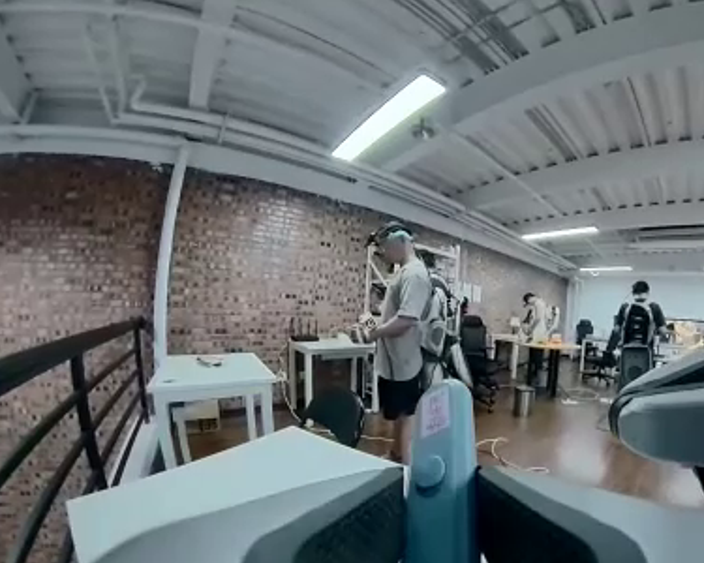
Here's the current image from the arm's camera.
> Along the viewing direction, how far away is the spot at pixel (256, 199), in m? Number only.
2.9
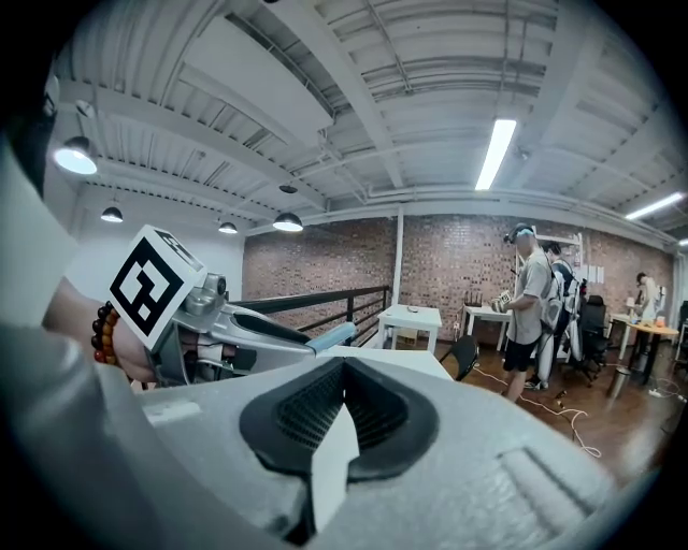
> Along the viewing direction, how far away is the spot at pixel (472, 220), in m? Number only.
2.3
